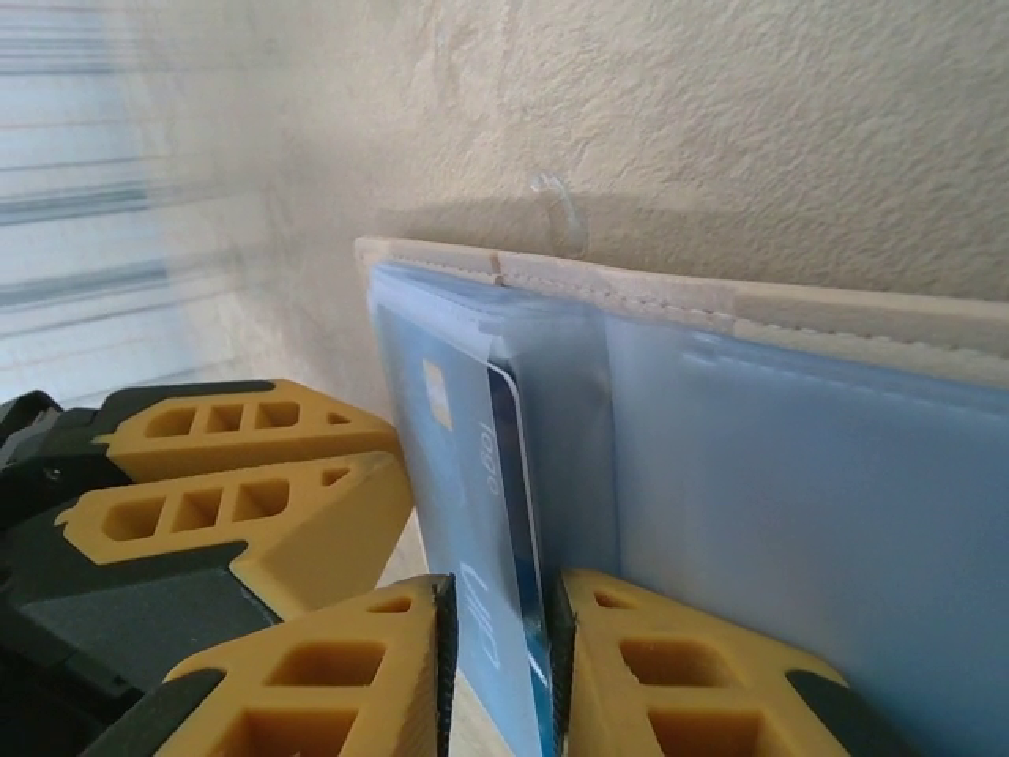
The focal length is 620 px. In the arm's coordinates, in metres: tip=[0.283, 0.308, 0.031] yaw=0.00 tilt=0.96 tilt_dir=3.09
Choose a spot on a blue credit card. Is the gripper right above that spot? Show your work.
Blue credit card: pixel (457, 398)
Going straight down, the gripper lands at: (517, 592)
Gap right in the image ≈ -0.016 m
Gap up in the image ≈ 0.027 m
Image right, in the arm's axes = (cos(yaw), sin(yaw)) = (cos(0.00), sin(0.00)) = (1.000, 0.000)
Image up, in the arm's axes = (-sin(yaw), cos(yaw)) = (0.000, 1.000)
Move = gap right × image right + gap up × image up = -0.016 × (1.000, 0.000) + 0.027 × (0.000, 1.000) = (-0.016, 0.027) m
Target = tip + move = (0.283, 0.308) + (-0.016, 0.027) = (0.267, 0.335) m
Length of the move = √((-0.016)² + 0.027²) = 0.031 m
Lined up (within 0.02 m)? 0.031 ≥ 0.02, so no
